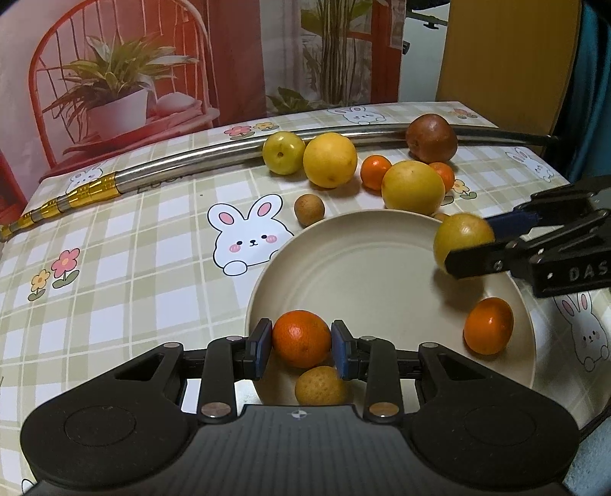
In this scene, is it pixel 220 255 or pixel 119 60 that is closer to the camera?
pixel 220 255

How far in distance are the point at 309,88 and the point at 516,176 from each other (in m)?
0.501

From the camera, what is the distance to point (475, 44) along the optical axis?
40.6 centimetres

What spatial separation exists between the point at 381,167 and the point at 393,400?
24.6cm

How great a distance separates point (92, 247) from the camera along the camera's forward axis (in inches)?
9.47

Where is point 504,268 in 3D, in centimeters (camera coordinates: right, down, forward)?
(11.2, 0.5, 12.7)

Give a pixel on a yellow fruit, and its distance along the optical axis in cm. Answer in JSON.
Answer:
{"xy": [320, 386], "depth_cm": 13.0}

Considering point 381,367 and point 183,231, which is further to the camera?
point 183,231

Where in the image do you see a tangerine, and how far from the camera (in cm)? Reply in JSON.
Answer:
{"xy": [302, 338], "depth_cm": 14.1}

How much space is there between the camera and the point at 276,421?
0.055 m

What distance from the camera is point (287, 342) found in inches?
5.56

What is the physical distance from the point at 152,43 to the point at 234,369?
60.4 cm

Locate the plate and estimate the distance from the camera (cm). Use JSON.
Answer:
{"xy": [363, 267], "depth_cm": 21.2}

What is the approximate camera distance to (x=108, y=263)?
228 millimetres

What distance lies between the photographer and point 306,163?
0.267 metres

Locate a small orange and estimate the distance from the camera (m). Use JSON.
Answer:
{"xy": [489, 325], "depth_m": 0.148}

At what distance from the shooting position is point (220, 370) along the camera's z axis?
0.259 ft

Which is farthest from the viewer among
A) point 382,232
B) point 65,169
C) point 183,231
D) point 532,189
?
point 65,169

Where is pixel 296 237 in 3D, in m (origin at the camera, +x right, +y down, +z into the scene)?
(-0.002, -0.015, 0.203)

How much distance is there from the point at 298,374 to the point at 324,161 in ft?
0.617

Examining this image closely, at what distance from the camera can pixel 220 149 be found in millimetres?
303
